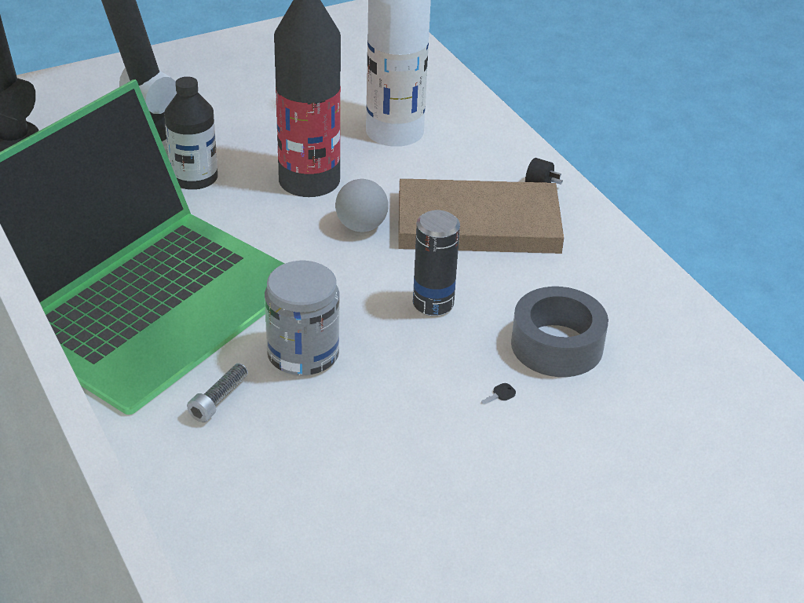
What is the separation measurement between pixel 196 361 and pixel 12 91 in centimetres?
52.4

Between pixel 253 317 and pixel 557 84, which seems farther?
pixel 557 84

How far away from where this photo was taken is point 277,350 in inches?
62.66

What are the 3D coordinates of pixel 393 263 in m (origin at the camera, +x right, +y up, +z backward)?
(-0.011, 0.051, -1.782)

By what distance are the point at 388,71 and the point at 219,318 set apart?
0.474 m

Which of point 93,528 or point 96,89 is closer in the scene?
point 93,528

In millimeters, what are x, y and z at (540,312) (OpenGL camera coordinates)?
(173, -13, -1675)

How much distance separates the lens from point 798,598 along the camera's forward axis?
1.383 meters

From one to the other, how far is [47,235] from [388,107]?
54.5 cm

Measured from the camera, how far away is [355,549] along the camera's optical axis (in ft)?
4.638

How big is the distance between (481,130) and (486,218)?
26.1 cm

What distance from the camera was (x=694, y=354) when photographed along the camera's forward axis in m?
1.664

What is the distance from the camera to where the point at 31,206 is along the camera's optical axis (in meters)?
1.650

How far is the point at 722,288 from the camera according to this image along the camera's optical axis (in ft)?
9.520

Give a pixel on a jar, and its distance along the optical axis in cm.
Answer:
[302,318], 154.6 cm

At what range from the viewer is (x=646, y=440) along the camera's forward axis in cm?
154.9

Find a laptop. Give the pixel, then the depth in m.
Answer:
[123, 252], 1.755 m

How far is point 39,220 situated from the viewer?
1659 millimetres

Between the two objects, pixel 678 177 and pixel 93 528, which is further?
pixel 678 177
